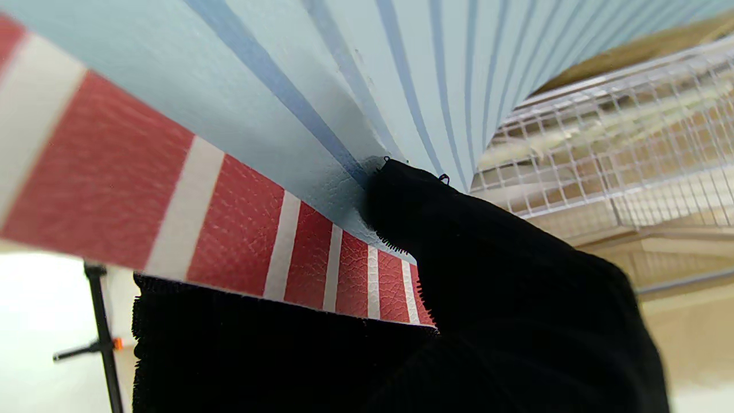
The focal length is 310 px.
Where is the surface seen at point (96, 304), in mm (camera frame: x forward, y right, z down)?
(601, -504, 187)

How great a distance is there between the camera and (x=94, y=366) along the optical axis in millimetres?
605

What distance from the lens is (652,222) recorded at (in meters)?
0.410

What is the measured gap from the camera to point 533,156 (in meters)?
0.267

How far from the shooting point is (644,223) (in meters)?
0.410

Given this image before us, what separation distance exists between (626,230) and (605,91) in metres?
0.273

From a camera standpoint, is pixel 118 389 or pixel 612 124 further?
pixel 118 389

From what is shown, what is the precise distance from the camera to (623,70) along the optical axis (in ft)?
0.743

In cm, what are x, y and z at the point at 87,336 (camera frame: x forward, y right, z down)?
(60.4, -52.5, 25.2)

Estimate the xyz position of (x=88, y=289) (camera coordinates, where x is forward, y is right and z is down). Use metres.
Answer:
(0.613, -0.531, 0.161)

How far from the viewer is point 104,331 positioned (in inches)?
23.62

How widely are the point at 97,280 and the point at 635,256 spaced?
89.8 centimetres

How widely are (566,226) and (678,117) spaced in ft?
0.590

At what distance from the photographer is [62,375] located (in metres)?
0.578

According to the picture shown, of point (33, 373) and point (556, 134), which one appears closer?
point (556, 134)

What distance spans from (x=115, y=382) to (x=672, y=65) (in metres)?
0.902

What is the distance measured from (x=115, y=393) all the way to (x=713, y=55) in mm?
935

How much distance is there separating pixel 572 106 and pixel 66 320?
85.9 centimetres

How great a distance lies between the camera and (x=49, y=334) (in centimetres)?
57.7

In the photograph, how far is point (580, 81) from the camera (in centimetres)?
23.4
